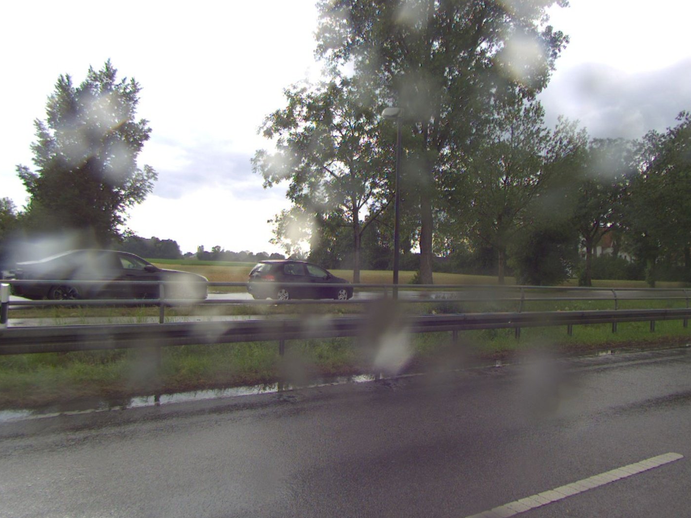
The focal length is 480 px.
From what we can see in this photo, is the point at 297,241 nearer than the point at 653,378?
No

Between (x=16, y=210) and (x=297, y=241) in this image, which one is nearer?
(x=297, y=241)

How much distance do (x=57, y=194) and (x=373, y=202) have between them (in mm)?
18128

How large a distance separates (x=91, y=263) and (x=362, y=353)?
8468mm

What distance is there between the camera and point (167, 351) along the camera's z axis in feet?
25.5

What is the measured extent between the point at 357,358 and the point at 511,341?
4.00 metres

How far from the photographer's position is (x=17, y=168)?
90.1 ft

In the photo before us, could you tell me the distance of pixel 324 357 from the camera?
775 centimetres

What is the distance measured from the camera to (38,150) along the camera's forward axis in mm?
26558

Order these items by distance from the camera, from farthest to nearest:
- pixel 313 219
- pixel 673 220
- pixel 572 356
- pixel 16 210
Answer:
1. pixel 16 210
2. pixel 673 220
3. pixel 313 219
4. pixel 572 356

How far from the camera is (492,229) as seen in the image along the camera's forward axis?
36.8m

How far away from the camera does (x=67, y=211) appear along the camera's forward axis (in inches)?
1071

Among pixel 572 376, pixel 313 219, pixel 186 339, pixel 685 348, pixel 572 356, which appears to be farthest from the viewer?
pixel 313 219

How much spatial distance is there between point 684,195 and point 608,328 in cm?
2417

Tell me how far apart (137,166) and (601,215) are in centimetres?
3621

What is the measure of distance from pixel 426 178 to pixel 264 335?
22936 millimetres

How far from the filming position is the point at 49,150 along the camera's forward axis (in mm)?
30965

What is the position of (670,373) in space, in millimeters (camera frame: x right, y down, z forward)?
(5157, 1759, 8047)

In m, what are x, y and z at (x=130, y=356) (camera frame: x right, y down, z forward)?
(-3.58, 1.56, 7.77)

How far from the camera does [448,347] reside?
9.39m

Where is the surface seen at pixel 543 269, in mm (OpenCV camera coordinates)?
(16809, 900, 42690)

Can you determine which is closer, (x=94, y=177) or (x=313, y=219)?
(x=313, y=219)

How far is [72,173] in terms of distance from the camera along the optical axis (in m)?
27.5
